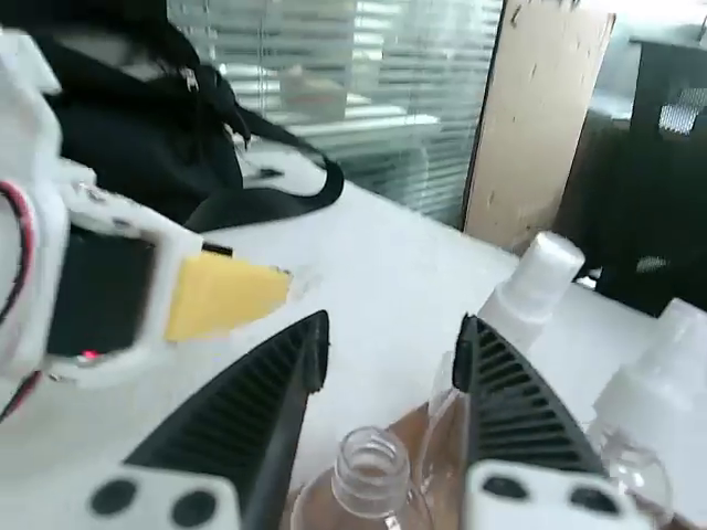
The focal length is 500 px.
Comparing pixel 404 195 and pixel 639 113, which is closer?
pixel 639 113

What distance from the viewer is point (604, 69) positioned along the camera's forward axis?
126.3cm

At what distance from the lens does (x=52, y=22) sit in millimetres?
477

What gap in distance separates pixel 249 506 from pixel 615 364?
386 millimetres

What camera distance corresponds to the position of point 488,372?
0.107 meters

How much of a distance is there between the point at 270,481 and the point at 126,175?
0.452 metres

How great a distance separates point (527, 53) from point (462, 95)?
0.507 feet

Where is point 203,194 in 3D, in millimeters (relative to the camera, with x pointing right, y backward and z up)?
(-168, -527, 75)

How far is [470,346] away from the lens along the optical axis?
11.8 cm

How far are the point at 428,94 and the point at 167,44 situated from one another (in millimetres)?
610

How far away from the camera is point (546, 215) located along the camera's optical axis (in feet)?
4.649

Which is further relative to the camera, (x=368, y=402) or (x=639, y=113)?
(x=639, y=113)

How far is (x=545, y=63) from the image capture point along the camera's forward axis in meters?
1.101

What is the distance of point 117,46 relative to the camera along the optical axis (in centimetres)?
50.8

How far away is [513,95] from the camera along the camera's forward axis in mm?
1075

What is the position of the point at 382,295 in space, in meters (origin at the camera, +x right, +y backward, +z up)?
(0.018, -0.446, -0.027)

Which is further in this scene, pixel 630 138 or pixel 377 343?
pixel 630 138

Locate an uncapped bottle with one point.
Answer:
(367, 469)
